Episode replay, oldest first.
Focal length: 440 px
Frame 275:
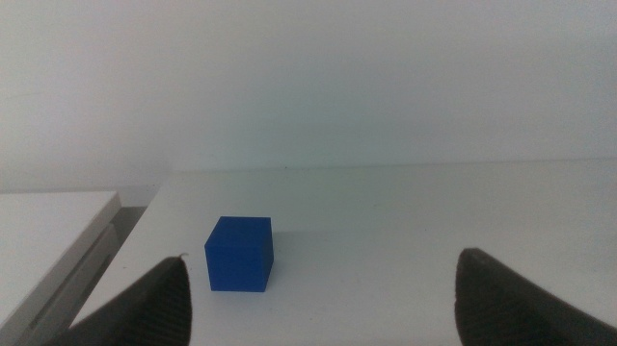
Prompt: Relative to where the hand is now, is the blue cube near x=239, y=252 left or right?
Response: left

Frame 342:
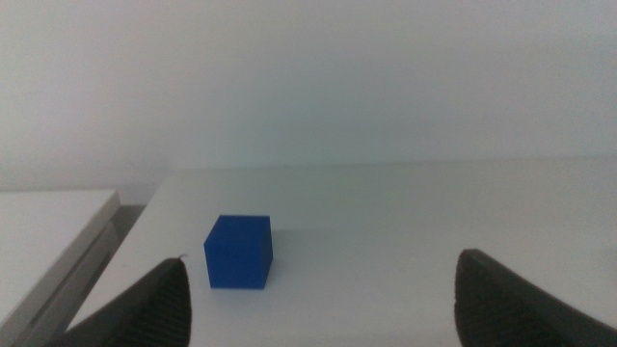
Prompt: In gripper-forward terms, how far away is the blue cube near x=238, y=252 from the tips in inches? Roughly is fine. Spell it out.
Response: nine inches

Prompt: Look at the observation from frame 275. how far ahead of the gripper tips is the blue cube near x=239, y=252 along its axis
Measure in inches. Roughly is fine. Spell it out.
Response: nine inches

